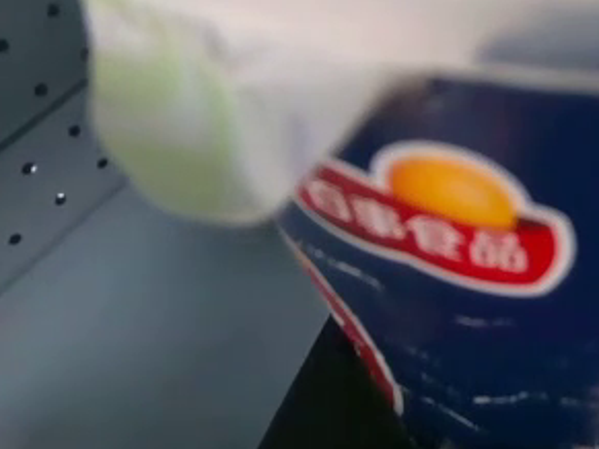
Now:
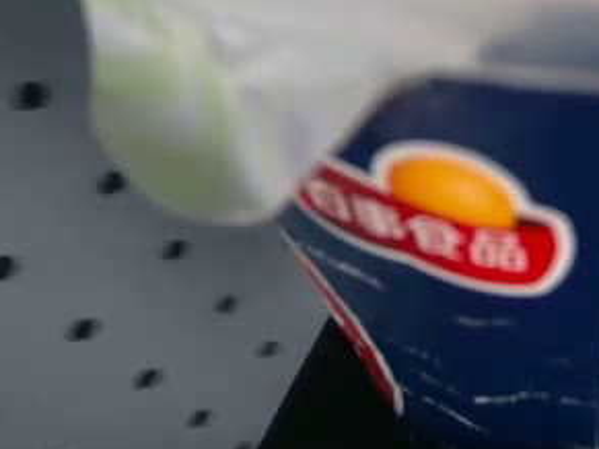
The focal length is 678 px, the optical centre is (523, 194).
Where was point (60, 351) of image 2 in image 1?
out of view
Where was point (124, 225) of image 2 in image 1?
out of view
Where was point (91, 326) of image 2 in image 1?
out of view
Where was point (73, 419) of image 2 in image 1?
out of view
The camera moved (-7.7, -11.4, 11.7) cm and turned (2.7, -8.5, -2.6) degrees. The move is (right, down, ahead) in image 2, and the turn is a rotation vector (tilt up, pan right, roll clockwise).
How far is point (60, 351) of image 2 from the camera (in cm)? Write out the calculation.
Match in image 1: out of view, so can't triangulate
Depth ≈ 14.0 cm
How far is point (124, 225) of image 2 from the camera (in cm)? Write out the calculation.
Match in image 1: out of view, so can't triangulate
Depth ≈ 14.0 cm
